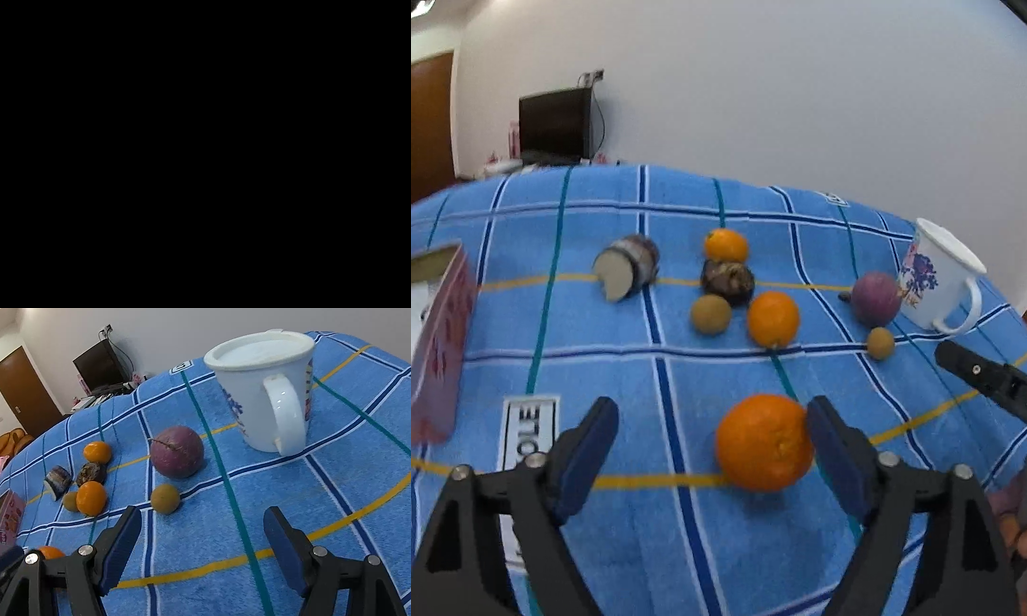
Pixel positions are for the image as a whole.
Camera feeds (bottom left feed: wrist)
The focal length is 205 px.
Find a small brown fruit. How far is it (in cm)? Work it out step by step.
Pixel: (165, 499)
Edges: (154, 510), (176, 488)
Size in pixels = sqrt((176 - 154)**2 + (510 - 488)**2) = 31 px
True size ~ 2.8 cm
Distance from the camera = focal length * true size / size in pixels = 205 * 2.8 / 31 = 18.5 cm
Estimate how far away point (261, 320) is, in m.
0.877
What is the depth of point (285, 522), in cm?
9.1
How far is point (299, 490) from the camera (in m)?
0.150
